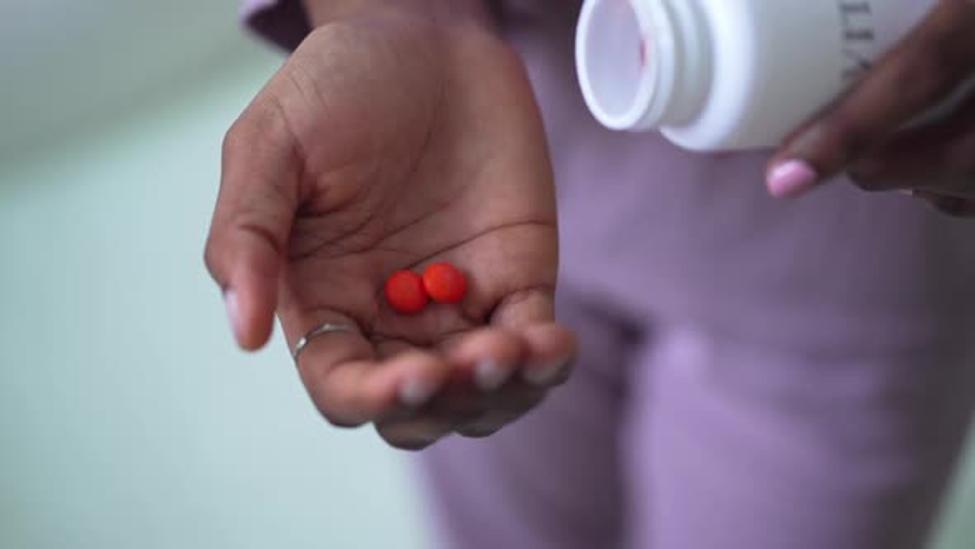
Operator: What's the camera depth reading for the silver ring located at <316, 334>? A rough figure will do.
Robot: Around 344 mm
